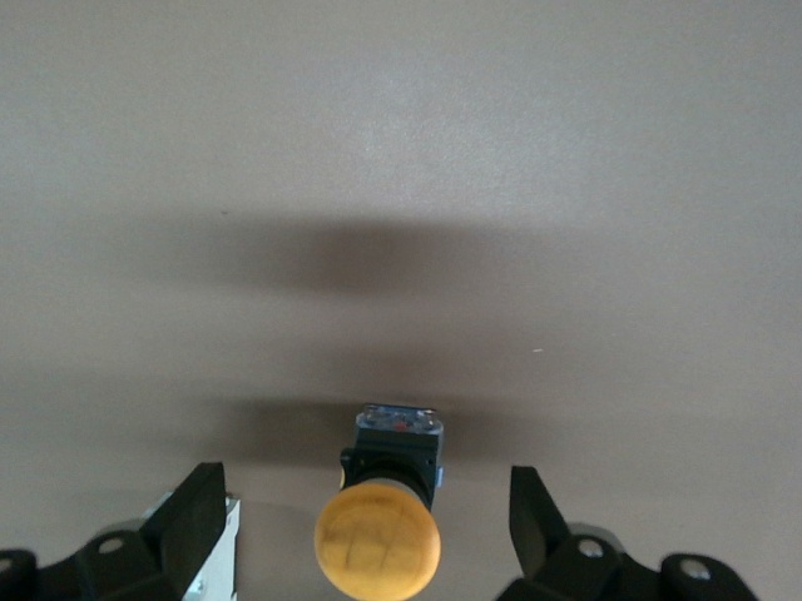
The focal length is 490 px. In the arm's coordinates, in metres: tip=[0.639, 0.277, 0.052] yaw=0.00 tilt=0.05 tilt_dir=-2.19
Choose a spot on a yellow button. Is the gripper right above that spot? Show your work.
Yellow button: at (377, 540)
Where the gripper would land: (372, 478)
Error right in the image ≈ 0.003 m
Error up in the image ≈ -0.007 m
Image right, in the arm's axes = (cos(yaw), sin(yaw)) = (cos(0.00), sin(0.00)) = (1.000, 0.000)
Image up, in the arm's axes = (-sin(yaw), cos(yaw)) = (0.000, 1.000)
Move = error right × image right + error up × image up = 0.003 × (1.000, 0.000) + (-0.007) × (0.000, 1.000) = (0.003, -0.007) m
New position = tip + move = (0.639, 0.277) + (0.003, -0.007) = (0.642, 0.270) m
Length of the move = √(0.003² + (-0.007)²) = 0.008 m
Lined up (within 0.02 m)? 0.008 < 0.02, so yes
